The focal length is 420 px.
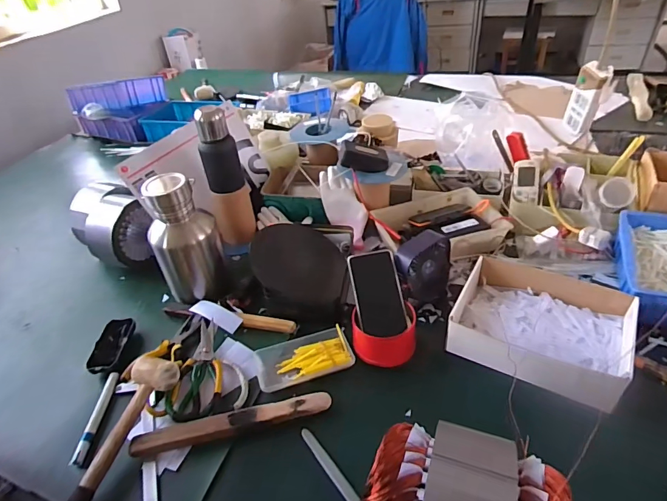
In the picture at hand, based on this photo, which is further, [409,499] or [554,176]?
[554,176]

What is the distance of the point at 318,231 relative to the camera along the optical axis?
2.839ft

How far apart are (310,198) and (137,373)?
0.522m

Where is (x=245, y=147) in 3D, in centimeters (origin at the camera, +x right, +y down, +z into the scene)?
(-21.3, -24.8, 101.0)

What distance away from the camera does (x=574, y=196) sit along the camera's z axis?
0.839 metres

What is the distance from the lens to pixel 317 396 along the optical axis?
0.621 m

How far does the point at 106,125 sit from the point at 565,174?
132.7 centimetres

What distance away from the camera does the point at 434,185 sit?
998 millimetres

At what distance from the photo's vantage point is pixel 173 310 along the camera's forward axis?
0.783 metres

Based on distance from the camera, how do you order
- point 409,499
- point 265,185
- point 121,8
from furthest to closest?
1. point 121,8
2. point 265,185
3. point 409,499

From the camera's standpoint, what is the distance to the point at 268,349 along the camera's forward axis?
0.690 meters

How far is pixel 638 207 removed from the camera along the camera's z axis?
81.3 centimetres

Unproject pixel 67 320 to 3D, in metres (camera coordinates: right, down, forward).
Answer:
(-0.514, 0.136, 0.812)

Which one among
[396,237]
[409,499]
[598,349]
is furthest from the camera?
[396,237]

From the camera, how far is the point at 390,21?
2528mm

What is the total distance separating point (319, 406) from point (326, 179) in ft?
1.646

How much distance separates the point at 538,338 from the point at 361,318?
272 mm

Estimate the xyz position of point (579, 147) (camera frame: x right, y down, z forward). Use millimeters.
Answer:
(685, -286, 1170)

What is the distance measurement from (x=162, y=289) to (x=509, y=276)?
2.148 ft

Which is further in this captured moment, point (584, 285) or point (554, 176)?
point (554, 176)

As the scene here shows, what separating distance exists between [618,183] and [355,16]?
2.202 meters

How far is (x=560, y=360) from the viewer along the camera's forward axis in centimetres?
60.0

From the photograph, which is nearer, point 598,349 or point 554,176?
point 598,349
